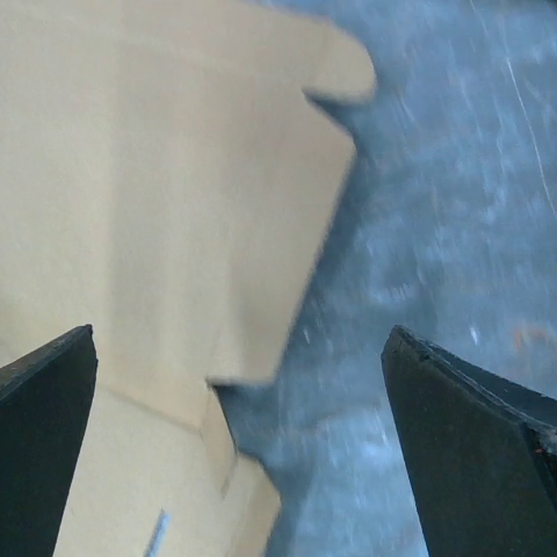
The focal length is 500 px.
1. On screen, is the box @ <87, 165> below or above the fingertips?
above
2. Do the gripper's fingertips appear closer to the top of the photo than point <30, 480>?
yes
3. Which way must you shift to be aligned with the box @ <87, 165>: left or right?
left
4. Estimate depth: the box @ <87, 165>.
22 cm
